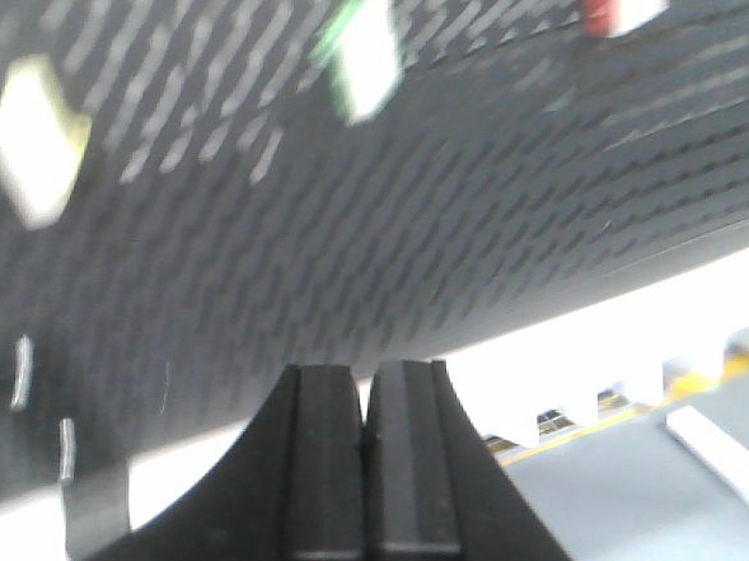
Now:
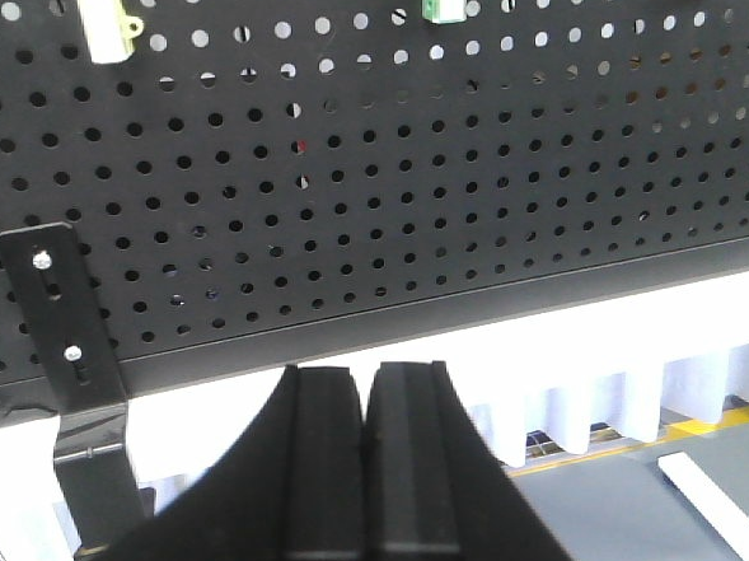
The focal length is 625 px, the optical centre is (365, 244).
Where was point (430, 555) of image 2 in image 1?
on the gripper
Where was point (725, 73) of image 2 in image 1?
[661, 83]
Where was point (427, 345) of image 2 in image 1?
hidden
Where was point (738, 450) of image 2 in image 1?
[742, 400]
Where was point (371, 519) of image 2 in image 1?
on the gripper
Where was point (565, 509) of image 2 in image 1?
[580, 478]
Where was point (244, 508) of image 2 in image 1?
on the gripper
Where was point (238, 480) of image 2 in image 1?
on the gripper
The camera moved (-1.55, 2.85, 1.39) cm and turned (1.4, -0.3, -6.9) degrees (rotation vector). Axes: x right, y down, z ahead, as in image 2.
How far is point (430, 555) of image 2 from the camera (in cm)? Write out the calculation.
Same point in image 1: it moves with the camera, so can't triangulate
Estimated depth ≈ 6.7 cm
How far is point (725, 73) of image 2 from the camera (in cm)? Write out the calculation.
Same point in image 1: (661, 83)
Lens distortion: small
With the camera's turn undone = (661, 83) rotated by (-1.4, 0.3, 6.9) degrees = (680, 135)
Parallax in y = 135 − 73 = 62 px
Pixels from centre = 135 − 244 = -109 px
Depth = (focal length × move down − pixels from centre × move ahead) ÷ parallax = (625 × 2.85 − (-109) × 1.39) ÷ 62 = (1781.25 − (-151.51)) ÷ 62 = 1932.76 ÷ 62 = 31.2 cm
